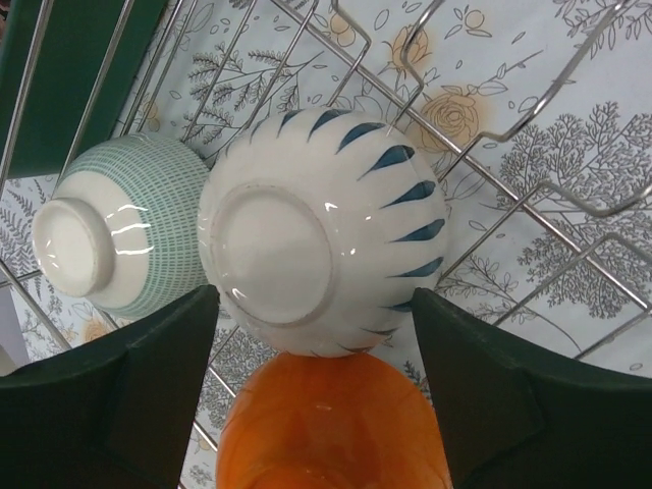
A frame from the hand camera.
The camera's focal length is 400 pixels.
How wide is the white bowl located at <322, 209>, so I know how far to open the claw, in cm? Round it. 10 centimetres
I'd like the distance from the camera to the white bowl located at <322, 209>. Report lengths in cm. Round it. 13 centimetres
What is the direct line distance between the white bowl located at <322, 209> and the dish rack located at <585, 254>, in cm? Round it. 12 centimetres
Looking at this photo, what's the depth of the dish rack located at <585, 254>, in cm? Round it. 17 centimetres
